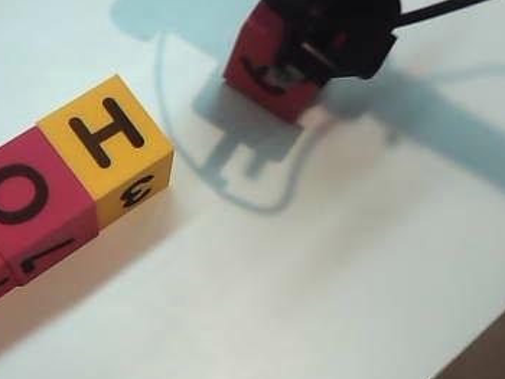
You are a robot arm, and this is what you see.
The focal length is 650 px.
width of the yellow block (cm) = 4.5
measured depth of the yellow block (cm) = 30.7
